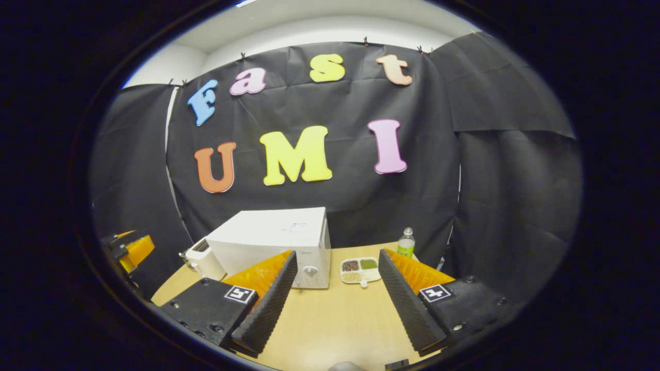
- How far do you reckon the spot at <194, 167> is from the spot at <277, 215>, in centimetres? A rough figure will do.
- ~73 cm
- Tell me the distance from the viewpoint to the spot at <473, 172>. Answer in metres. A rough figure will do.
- ~0.67 m
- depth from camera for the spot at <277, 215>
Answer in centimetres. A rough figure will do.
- ~65 cm
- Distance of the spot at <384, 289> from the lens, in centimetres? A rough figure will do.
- ~45 cm
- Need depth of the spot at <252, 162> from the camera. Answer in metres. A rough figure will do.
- ~0.79 m
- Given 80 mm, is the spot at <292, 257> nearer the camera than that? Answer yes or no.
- no
